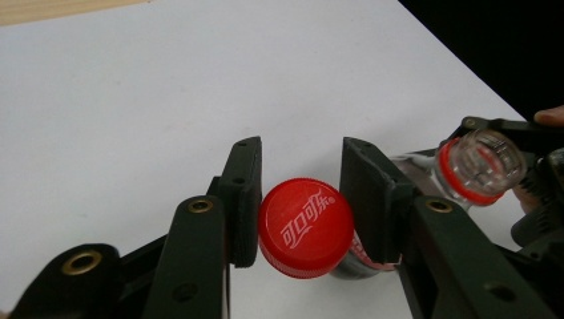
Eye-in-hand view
1. So how far away from us is the surface at (530,148) in this picture in meters?
~0.179 m
2. Which of the two, the surface at (79,40) or the surface at (397,16), is further from the camera?
the surface at (397,16)
3. Is the distance from the camera to the surface at (307,190) smaller than the distance from the camera to the surface at (358,92)?
yes
